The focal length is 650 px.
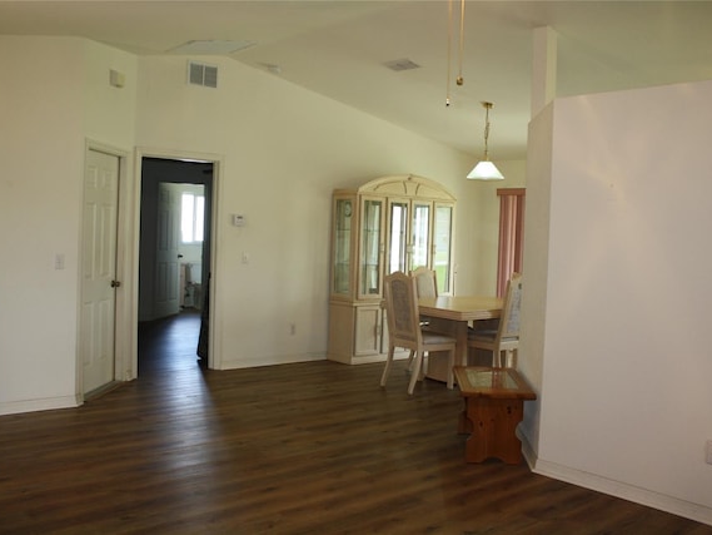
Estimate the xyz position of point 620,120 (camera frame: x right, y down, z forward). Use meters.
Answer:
(1.40, -0.77, 3.42)

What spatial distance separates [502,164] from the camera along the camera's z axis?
8766 millimetres

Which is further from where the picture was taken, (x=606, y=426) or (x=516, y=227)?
(x=516, y=227)

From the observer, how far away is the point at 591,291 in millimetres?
3538

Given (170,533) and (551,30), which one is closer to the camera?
(170,533)

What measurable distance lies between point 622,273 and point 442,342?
8.17 ft

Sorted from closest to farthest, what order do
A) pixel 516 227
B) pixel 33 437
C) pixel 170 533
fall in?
pixel 170 533
pixel 33 437
pixel 516 227

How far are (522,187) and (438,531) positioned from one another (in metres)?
6.30

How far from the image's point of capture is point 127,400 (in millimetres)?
5092

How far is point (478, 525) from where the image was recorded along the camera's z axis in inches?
120

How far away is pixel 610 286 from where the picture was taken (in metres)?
3.47

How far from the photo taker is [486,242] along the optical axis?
886cm

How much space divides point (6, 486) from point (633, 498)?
127 inches

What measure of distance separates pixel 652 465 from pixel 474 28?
2896mm

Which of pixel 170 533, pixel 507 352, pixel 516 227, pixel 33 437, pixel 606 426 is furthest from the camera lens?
pixel 516 227

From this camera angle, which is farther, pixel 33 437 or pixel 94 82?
pixel 94 82

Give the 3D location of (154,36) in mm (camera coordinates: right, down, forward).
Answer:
(-1505, -1721, 4897)

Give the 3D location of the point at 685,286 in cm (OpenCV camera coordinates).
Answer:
(163, 9, 319)

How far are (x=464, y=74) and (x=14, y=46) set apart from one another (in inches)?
133

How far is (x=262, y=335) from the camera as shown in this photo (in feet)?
21.5

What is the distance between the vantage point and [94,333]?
208 inches

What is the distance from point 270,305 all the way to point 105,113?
2410 mm

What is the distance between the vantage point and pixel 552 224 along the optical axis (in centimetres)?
370
